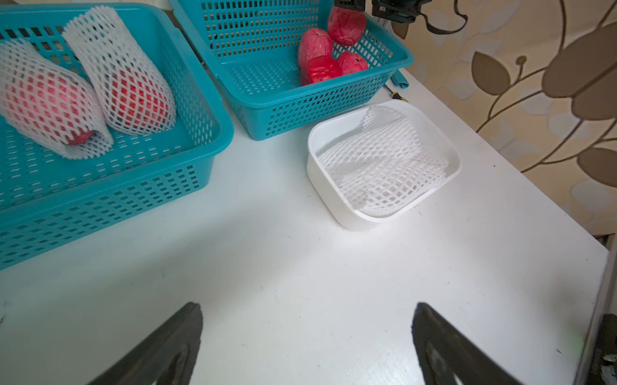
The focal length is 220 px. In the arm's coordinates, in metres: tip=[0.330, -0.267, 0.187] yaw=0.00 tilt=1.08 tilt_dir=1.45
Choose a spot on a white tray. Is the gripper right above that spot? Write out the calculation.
White tray: at (326, 132)
Where the gripper would land: (270, 333)
Error right in the picture ≈ 0.056 m
Error up in the picture ≈ 0.239 m
Picture right, in the arm's axes = (cos(yaw), sin(yaw)) = (cos(0.00), sin(0.00)) = (1.000, 0.000)
Picture up, in the arm's axes = (-sin(yaw), cos(yaw)) = (0.000, 1.000)
Move = error right × picture right + error up × picture up = 0.056 × (1.000, 0.000) + 0.239 × (0.000, 1.000) = (0.056, 0.239) m
Target = tip + move = (0.330, -0.267) + (0.056, 0.239) = (0.386, -0.028) m
Length of the move = √(0.056² + 0.239²) = 0.245 m
Lined up (within 0.02 m)? 0.245 ≥ 0.02, so no
